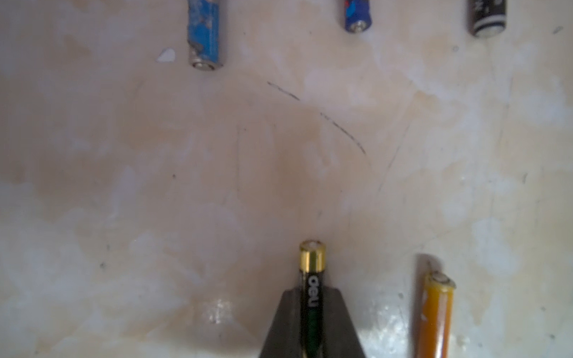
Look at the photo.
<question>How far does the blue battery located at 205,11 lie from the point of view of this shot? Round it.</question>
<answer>9 cm or so.</answer>
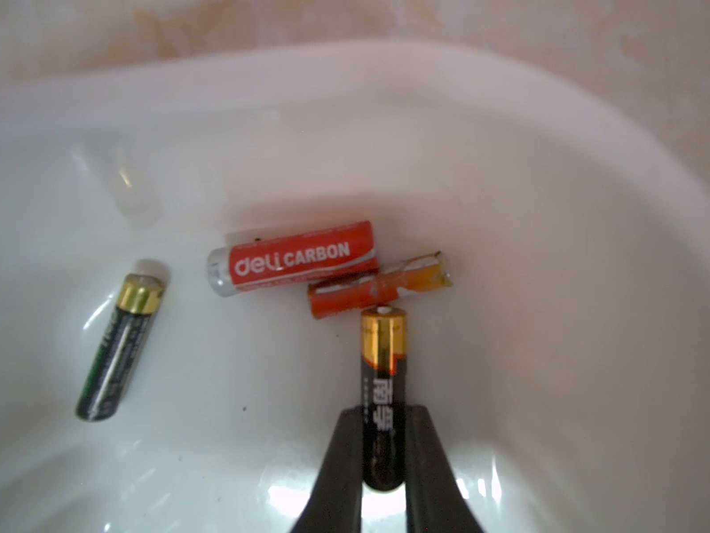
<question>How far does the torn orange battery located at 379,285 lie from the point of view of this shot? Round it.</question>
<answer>9 cm or so.</answer>
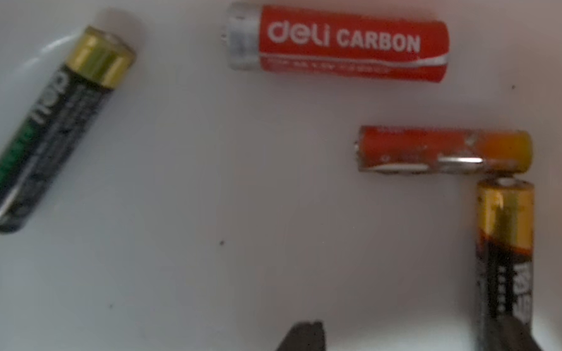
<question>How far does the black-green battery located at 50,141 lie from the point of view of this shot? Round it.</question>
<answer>10 cm or so.</answer>
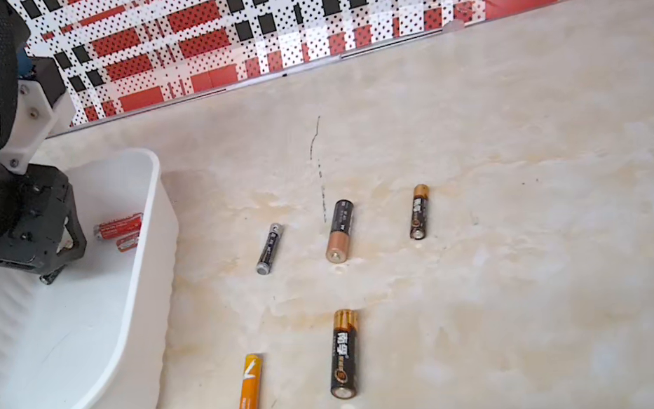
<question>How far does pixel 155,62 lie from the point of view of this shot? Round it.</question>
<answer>63 cm or so.</answer>
